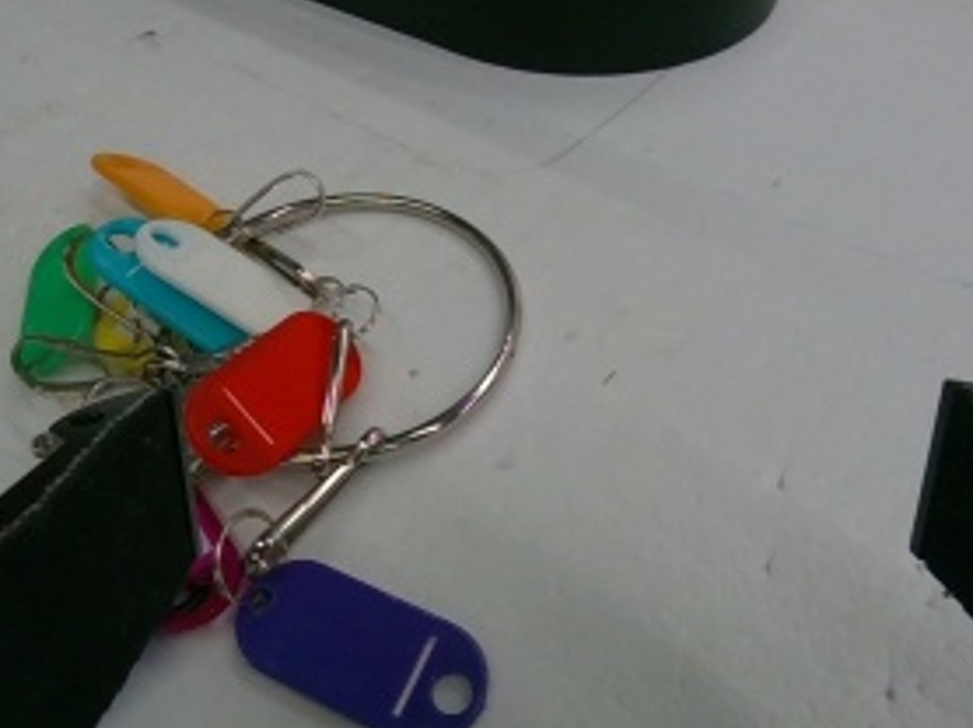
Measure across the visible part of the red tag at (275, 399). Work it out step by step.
True size ≈ 2.4 cm
Edge pixels: (240, 347), (306, 446)
Apparent size = √((306 - 240)² + (446 - 347)²) = 119 px
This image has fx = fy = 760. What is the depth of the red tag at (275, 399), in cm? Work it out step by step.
Depth = focal length · true size / apparent size = 760 · 2.4 / 119 = 15.3 cm
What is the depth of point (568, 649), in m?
0.136
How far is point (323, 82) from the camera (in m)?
0.256
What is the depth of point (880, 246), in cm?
20.0
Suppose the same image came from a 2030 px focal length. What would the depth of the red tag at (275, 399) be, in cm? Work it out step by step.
Depth = focal length · true size / apparent size = 2030 · 2.4 / 119 = 40.9 cm
